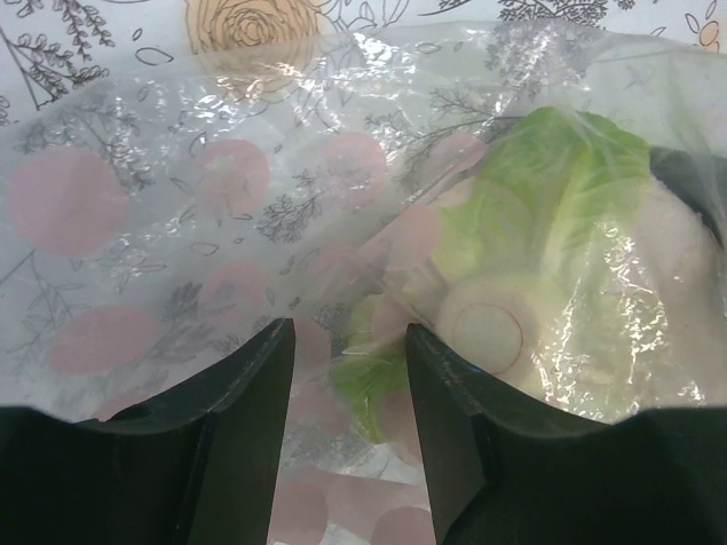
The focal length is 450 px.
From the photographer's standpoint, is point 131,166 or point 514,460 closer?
point 514,460

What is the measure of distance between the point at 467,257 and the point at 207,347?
107 mm

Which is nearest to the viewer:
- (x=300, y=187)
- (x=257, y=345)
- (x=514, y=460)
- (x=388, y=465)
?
(x=514, y=460)

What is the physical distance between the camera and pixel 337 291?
0.174 m

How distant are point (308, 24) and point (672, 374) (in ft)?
0.522

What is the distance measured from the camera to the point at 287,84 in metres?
0.147

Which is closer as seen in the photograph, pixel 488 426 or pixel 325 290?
pixel 488 426

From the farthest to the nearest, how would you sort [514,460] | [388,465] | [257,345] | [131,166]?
[388,465]
[131,166]
[257,345]
[514,460]

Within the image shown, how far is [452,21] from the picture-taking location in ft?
0.507

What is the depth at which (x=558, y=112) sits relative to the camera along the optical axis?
16.0cm

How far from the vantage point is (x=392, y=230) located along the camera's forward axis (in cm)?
16.0

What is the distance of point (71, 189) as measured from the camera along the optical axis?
13.9 cm

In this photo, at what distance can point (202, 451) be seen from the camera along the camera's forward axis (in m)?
0.060

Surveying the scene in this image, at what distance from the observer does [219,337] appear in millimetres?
177

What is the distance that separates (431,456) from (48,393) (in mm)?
148

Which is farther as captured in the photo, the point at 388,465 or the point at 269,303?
the point at 388,465

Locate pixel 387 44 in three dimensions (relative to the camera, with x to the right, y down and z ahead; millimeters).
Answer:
(8, -77, 151)

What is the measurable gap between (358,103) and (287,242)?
56 mm

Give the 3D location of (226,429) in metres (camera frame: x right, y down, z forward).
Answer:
(-0.022, 0.025, 0.071)

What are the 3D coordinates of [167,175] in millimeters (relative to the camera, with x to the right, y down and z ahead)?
(-65, -32, 147)

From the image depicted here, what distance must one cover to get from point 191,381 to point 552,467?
0.070 metres

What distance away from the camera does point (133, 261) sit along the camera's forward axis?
155mm

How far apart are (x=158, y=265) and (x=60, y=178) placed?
0.133ft
